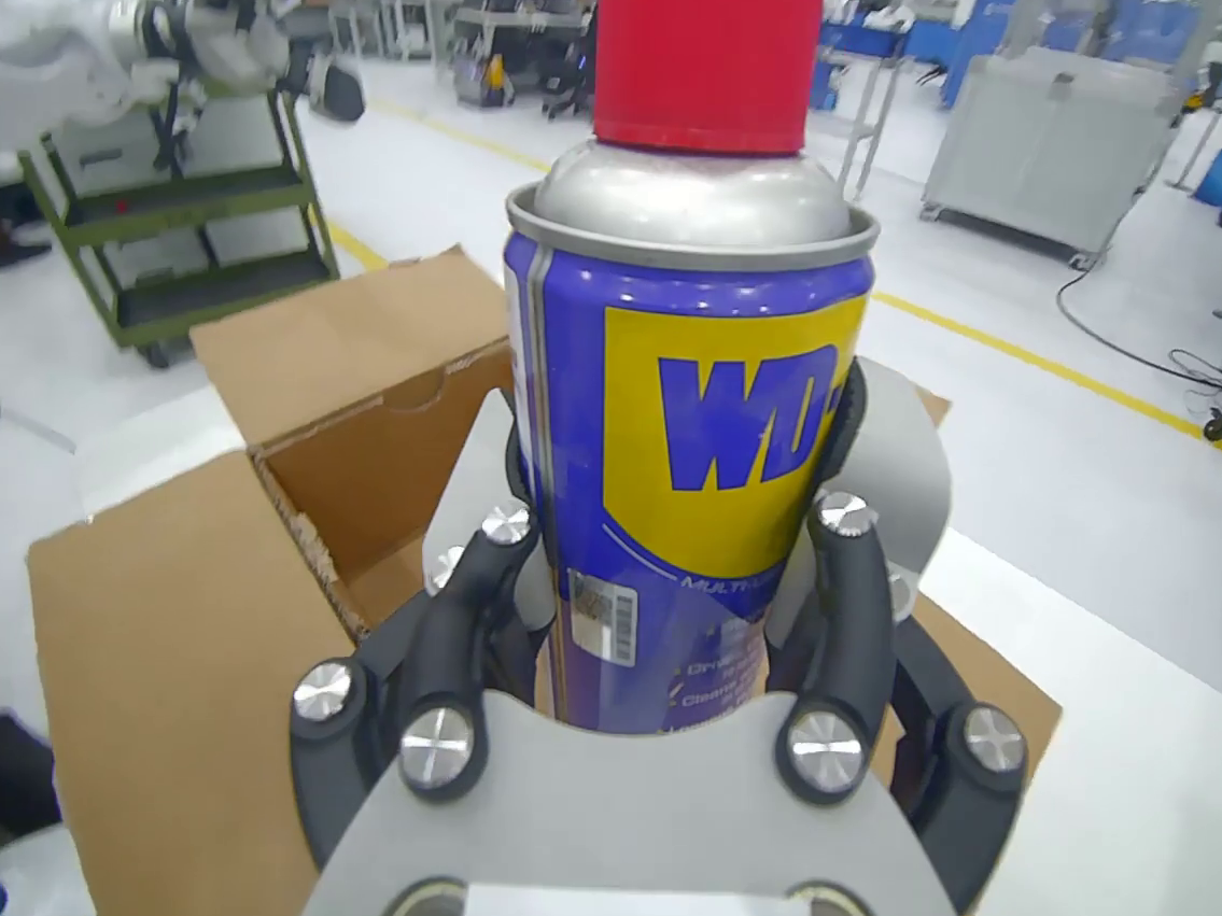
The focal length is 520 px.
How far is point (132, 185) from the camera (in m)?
1.332
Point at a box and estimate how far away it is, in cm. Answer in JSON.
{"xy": [185, 606], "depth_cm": 24.0}
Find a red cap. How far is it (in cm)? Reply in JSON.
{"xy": [707, 34], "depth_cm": 6.6}
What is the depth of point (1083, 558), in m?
1.242
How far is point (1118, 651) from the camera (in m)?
0.406
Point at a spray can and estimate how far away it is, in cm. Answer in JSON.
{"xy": [688, 275], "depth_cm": 6.8}
